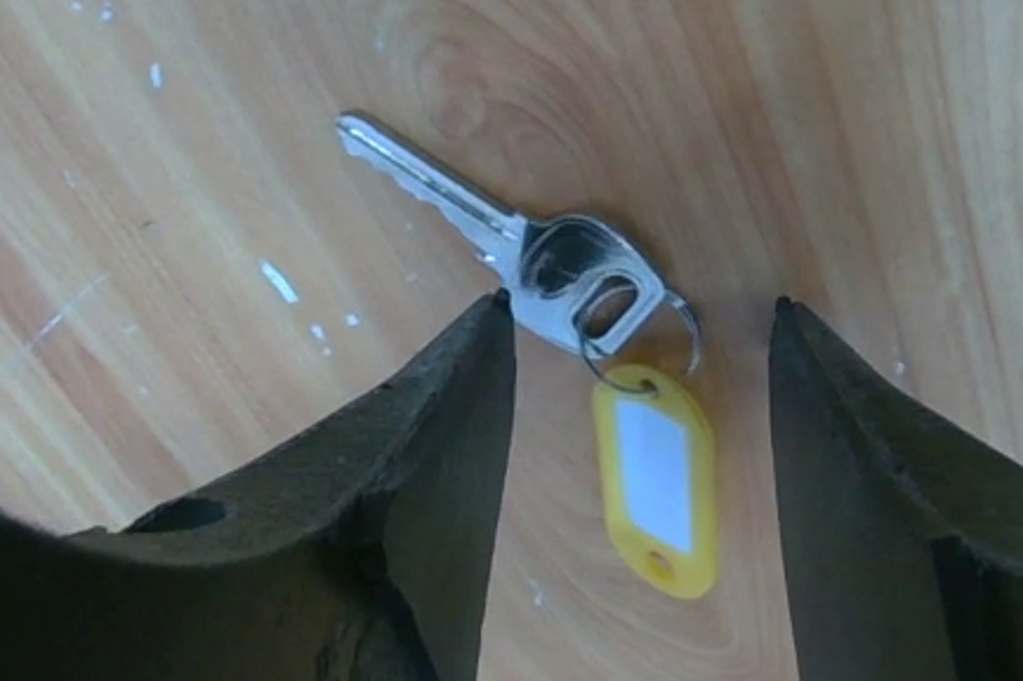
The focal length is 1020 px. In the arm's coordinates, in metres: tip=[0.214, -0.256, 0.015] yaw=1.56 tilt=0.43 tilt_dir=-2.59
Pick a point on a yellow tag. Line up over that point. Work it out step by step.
Yellow tag: pixel (656, 479)
Where the gripper would land: (647, 305)
Offset right in the image ~ 0.002 m
Offset up in the image ~ -0.030 m
Image right, in the arm's axes = (cos(yaw), sin(yaw)) = (cos(1.56), sin(1.56)) = (0.011, 1.000)
Image up, in the arm's axes = (-sin(yaw), cos(yaw)) = (-1.000, 0.011)
Move = offset right * image right + offset up * image up = 0.002 * (0.011, 1.000) + (-0.030) * (-1.000, 0.011) = (0.030, 0.002) m
Target = tip + move = (0.214, -0.256) + (0.030, 0.002) = (0.244, -0.254) m
Distance to move = sqrt(0.030**2 + 0.002**2) = 0.030 m
Lined up before moving (within 0.02 m)? 0.030 >= 0.02, so no
